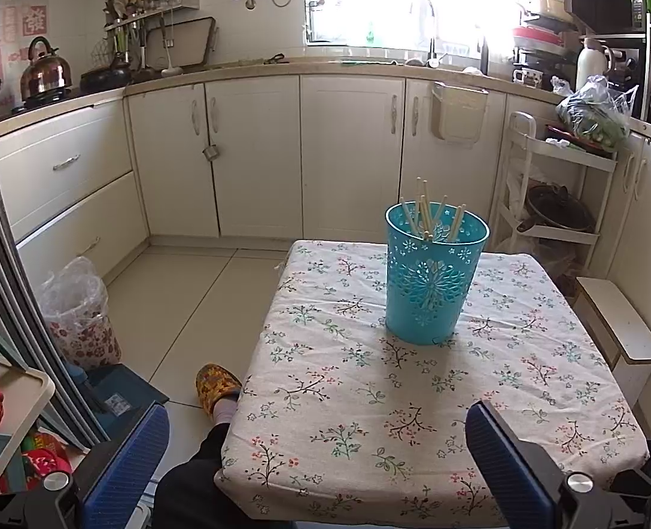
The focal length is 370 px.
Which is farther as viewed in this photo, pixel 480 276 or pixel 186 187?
pixel 186 187

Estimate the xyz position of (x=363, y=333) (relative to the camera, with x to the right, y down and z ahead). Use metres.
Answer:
(0.052, 0.093, 0.492)

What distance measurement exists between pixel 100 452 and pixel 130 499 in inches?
0.58

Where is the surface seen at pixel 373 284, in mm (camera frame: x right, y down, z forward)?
(79, 32, 599)

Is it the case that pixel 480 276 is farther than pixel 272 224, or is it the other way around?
pixel 272 224

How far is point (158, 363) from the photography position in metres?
1.002

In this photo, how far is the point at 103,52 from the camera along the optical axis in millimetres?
1469

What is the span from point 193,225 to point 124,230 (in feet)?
1.023

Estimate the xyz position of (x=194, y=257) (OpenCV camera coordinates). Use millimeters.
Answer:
(-575, -37, 1551)

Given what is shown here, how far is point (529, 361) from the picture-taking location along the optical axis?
43.7 centimetres

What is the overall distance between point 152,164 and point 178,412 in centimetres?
105.1

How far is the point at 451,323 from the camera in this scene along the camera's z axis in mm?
463

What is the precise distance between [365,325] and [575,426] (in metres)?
0.317

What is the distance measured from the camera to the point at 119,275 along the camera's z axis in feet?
4.669

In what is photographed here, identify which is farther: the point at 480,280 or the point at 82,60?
the point at 82,60

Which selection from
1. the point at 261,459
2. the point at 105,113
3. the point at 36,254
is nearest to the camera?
the point at 261,459

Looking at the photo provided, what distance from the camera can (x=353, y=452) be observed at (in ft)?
1.075

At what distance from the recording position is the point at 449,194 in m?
1.329

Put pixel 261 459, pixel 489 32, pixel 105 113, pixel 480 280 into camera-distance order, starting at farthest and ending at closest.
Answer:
pixel 489 32 → pixel 105 113 → pixel 480 280 → pixel 261 459

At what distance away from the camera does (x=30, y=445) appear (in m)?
0.354

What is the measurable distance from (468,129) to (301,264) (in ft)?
2.684

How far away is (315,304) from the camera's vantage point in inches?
21.51

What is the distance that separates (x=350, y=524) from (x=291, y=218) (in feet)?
4.188
